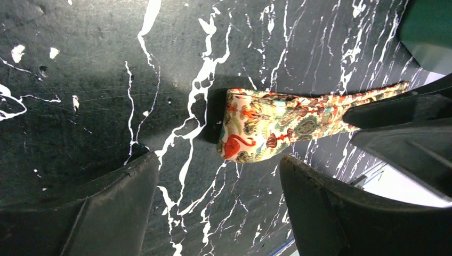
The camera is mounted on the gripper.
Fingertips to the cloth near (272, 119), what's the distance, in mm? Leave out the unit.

45

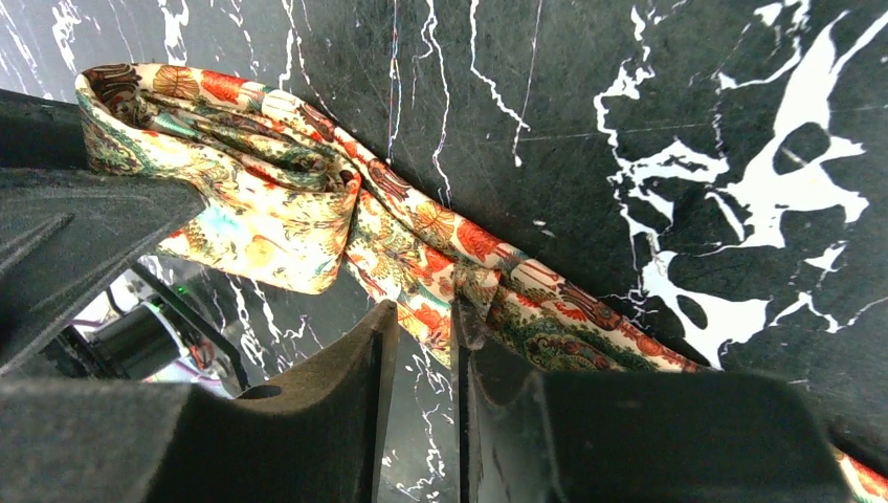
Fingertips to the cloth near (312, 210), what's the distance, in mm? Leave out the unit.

47

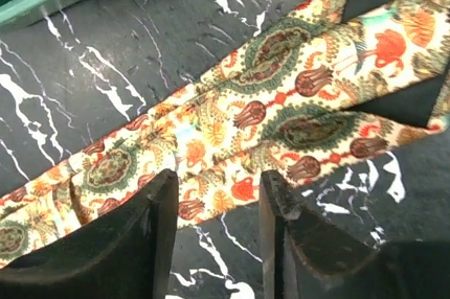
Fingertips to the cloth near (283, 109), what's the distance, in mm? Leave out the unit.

72

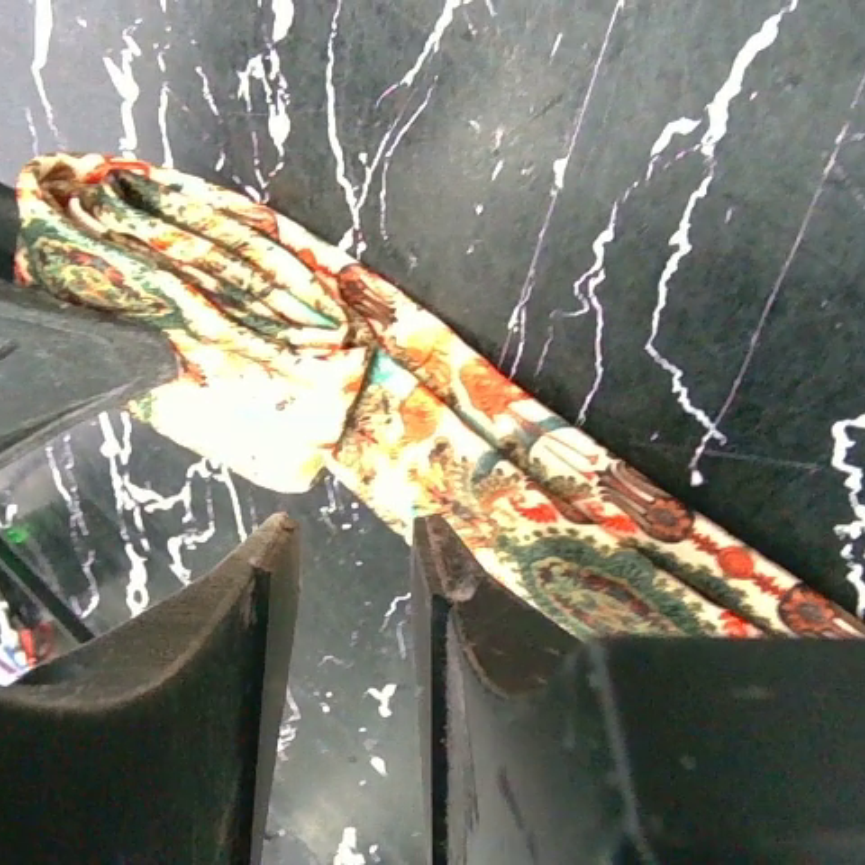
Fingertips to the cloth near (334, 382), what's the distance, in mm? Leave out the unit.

35

